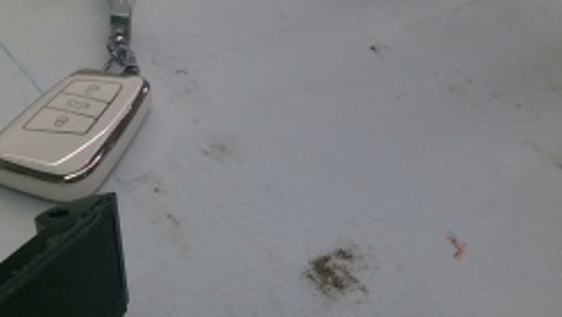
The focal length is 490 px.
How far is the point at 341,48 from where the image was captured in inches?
11.30

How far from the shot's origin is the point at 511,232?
8.28 inches

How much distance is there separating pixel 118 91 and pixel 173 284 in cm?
8.6

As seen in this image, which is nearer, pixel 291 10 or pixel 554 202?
pixel 554 202

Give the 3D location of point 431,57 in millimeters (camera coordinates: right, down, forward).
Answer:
(91, -61, 299)

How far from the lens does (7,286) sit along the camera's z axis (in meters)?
0.062

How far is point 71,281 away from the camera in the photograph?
0.248ft

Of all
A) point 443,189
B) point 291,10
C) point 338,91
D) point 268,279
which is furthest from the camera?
point 291,10

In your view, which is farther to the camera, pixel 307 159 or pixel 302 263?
pixel 307 159

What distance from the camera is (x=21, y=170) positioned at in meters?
0.175

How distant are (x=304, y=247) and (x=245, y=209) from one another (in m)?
0.028

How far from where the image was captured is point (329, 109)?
9.70 inches

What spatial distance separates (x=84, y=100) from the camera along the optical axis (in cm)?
20.0

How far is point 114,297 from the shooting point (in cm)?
9.1

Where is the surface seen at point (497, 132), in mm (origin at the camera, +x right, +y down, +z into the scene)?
(115, -14, 258)

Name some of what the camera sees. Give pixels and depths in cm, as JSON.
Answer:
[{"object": "fob", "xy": [66, 132], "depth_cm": 18.6}]

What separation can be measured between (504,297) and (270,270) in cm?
9.2

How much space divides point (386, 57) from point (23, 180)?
0.201 m
